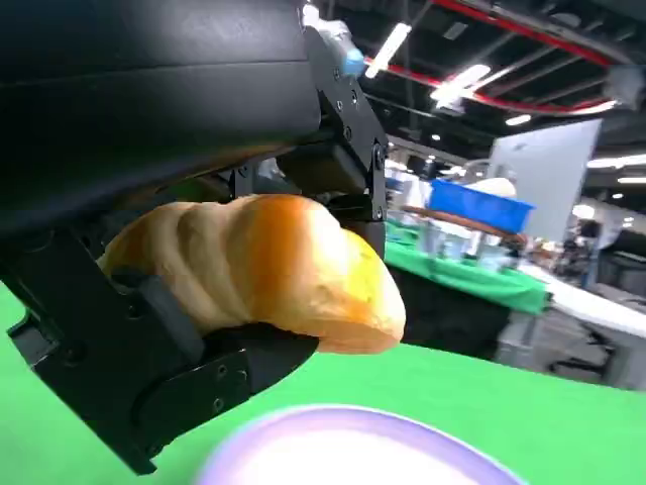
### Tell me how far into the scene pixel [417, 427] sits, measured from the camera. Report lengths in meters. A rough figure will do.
roughly 0.26m

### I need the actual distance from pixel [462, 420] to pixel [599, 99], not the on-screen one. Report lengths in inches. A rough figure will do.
roughly 231in

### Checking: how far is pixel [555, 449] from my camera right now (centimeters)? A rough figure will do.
roughly 34cm

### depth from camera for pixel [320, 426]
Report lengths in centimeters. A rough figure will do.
roughly 25cm

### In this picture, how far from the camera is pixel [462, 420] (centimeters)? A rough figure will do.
roughly 35cm

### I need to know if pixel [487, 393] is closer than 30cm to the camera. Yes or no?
no

